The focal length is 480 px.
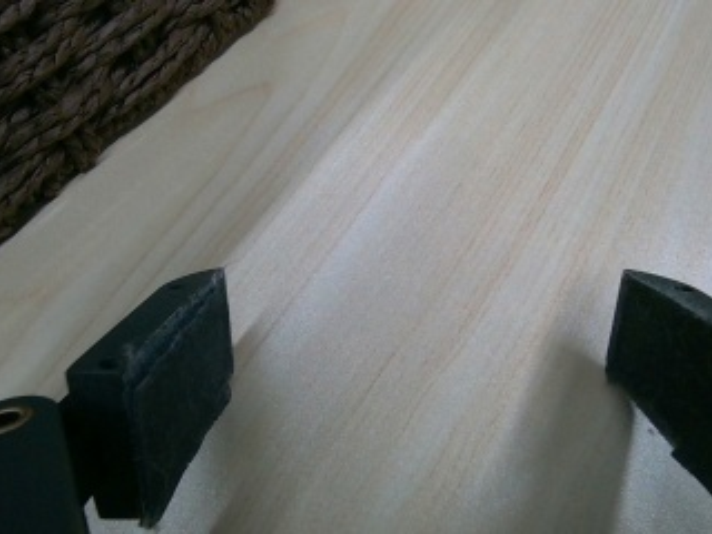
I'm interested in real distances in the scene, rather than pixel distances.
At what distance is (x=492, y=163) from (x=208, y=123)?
8.0 centimetres

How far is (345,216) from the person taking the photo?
121mm

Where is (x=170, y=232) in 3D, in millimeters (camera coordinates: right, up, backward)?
(-45, 8, -120)

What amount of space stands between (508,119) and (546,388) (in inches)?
3.01

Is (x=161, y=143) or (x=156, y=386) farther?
(x=161, y=143)

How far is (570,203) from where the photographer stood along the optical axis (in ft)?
0.40

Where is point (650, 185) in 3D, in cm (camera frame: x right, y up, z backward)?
(7.7, 2.1, -12.3)

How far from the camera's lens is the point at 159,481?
0.07m

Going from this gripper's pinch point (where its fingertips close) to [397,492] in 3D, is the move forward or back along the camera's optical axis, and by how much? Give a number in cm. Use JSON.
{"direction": "back", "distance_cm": 2.2}

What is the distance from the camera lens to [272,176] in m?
0.13

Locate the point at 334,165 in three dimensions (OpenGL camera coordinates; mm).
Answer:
(-5, 27, -129)

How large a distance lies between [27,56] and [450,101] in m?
0.10

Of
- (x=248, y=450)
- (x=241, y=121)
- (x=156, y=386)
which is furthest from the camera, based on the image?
(x=241, y=121)

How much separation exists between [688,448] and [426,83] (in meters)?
0.11

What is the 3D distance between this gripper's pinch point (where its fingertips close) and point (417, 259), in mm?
10

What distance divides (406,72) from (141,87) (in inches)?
2.93

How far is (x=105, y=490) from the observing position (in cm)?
6.2

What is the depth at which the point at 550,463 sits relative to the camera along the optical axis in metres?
0.09

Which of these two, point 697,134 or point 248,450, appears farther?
point 697,134

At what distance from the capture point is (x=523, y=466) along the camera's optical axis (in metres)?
0.09

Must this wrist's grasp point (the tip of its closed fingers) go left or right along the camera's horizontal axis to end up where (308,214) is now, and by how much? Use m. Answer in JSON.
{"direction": "left", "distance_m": 0.027}

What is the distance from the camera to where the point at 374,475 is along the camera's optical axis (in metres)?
0.09

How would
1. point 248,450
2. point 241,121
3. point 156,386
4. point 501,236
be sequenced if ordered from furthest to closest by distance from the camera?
point 241,121 > point 501,236 > point 248,450 > point 156,386

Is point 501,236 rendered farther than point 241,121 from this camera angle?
No

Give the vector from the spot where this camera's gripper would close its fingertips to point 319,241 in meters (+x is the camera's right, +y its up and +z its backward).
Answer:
(-0.024, 0.014, -0.005)

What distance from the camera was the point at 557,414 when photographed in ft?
0.32

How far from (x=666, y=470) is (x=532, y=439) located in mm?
26
